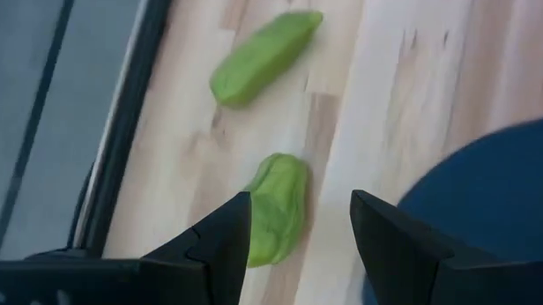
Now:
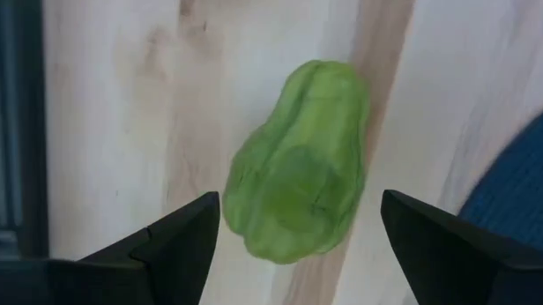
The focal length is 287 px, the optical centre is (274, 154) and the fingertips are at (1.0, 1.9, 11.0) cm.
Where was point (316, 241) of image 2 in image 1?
[270, 251]
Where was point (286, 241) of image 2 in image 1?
[253, 248]
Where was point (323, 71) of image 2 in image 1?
[280, 158]
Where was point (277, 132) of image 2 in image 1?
[253, 187]
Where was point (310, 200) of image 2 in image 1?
[266, 224]
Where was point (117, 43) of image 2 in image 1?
[175, 138]
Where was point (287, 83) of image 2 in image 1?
[261, 164]
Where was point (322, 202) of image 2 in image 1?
[272, 226]
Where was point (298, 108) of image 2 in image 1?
[265, 176]
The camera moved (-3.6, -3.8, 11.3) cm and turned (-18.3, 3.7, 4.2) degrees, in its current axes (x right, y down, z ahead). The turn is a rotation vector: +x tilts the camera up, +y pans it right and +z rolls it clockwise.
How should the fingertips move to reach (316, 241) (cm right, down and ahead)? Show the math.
Same point in image 1: (270, 251)
Lens distortion: small
With the camera's turn undone = (270, 251) rotated by (18.3, -3.7, -4.2) degrees = (255, 157)
Disparity in y = 157 − 241 = -84 px
Pixels from centre = 157 − 154 = 3 px
Depth = (focal length × move down − pixels from centre × move ahead) ÷ disparity = (287 × (-3.8) − 3 × 11.3) ÷ (-84) = (-1090.6 − 33.9) ÷ (-84) = -1124.5 ÷ (-84) = 13.4 cm
Right of the camera = (x − centre x) × depth ÷ focal length = (316 − 274) × 13.4 ÷ 287 = 2.0 cm
Down from the camera = (y − centre y) × depth ÷ focal length = (241 − 154) × 13.4 ÷ 287 = 4.1 cm
From the fingertips = (right, down, depth) − fingertips = (2.0, 4.1, 13.4) − (1.0, 1.9, 11.0) = (1.0, 2.2, 2.4) cm
Between the fingers? no
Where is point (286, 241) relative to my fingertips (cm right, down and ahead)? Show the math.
Same point in image 1: (253, 248)
Lens distortion: small
With the camera's turn undone = (253, 248) rotated by (18.3, -3.7, -4.2) degrees = (239, 155)
Disparity in y = 155 − 241 = -86 px
Pixels from centre = 155 − 154 = 1 px
Depth = (focal length × move down − pixels from centre × move ahead) ÷ disparity = (287 × (-3.8) − 1 × 11.3) ÷ (-86) = (-1090.6 − 11.3) ÷ (-86) = -1101.9 ÷ (-86) = 12.8 cm
Right of the camera = (x − centre x) × depth ÷ focal length = (286 − 274) × 12.8 ÷ 287 = 0.5 cm
Down from the camera = (y − centre y) × depth ÷ focal length = (241 − 154) × 12.8 ÷ 287 = 3.9 cm
From the fingertips = (right, down, depth) − fingertips = (0.5, 3.9, 12.8) − (1.0, 1.9, 11.0) = (-0.5, 2.0, 1.8) cm
Between the fingers? no
